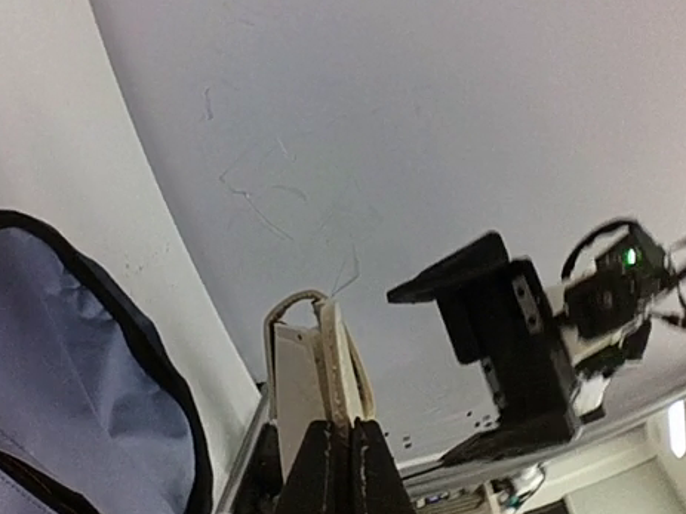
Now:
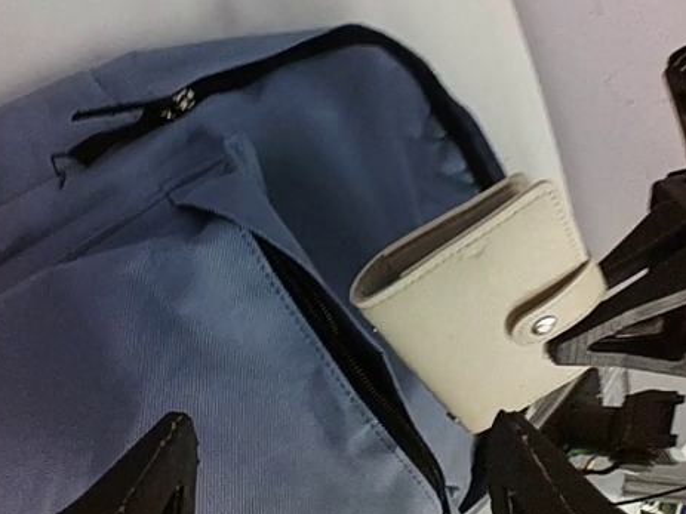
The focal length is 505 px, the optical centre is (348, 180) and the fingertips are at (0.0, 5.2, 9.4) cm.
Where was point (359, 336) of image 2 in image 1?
[65, 490]
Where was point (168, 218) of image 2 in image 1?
out of view
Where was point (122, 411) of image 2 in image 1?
out of view
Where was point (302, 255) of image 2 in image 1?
[6, 445]
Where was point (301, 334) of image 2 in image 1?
[24, 498]
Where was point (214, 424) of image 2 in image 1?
out of view
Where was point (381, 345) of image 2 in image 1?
[80, 490]
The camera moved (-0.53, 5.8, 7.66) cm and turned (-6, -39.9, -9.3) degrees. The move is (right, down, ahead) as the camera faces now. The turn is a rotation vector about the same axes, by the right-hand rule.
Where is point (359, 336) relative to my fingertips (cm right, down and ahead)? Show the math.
In image 1: (65, 490)
Lens distortion: too large to triangulate
Depth by eye ≈ 17.9 cm
Right of the camera ≈ 0.4 cm
Down from the camera ≈ 5.7 cm
From the fingertips = (right, down, depth) - fingertips = (0.4, 5.7, 17.9) - (0.0, 5.2, 9.4) = (0.4, 0.5, 8.5) cm
Between the fingers? no
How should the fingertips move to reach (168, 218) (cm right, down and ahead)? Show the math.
In image 1: out of view, so can't triangulate
Depth by eye ≈ 17.2 cm
Right of the camera ≈ -6.4 cm
Down from the camera ≈ 1.4 cm
From the fingertips = (right, down, depth) - fingertips = (-6.4, 1.4, 17.2) - (0.0, 5.2, 9.4) = (-6.4, -3.8, 7.8) cm
Between the fingers? no
